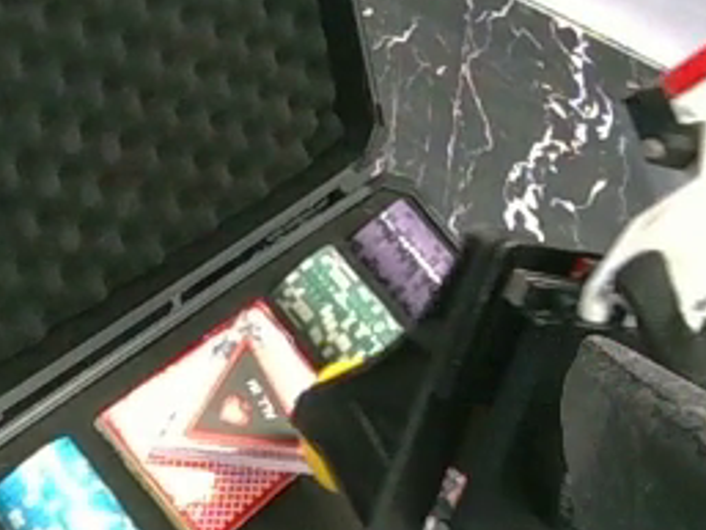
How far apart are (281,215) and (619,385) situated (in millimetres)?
401

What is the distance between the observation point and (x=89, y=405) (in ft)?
1.47

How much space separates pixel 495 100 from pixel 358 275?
22.4 cm

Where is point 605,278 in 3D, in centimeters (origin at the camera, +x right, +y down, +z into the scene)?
(6.7, 0.3, 32.9)

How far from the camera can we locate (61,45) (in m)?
0.45

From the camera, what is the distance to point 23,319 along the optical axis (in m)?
0.45

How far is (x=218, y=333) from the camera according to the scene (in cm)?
47.7

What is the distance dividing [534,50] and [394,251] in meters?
0.27

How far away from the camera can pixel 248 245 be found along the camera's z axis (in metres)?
0.51

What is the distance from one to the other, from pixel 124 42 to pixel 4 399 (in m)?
0.15

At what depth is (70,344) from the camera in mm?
453

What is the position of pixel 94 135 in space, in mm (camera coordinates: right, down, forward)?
(-104, -52, 468)

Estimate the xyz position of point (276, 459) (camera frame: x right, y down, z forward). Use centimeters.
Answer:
(-3.1, 7.5, 46.1)

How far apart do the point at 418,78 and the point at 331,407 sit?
33.7cm

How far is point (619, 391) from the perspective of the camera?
132 millimetres

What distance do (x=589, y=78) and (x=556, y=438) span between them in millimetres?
473

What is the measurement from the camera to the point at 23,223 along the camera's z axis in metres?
0.45

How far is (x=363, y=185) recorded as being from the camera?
56.5 cm
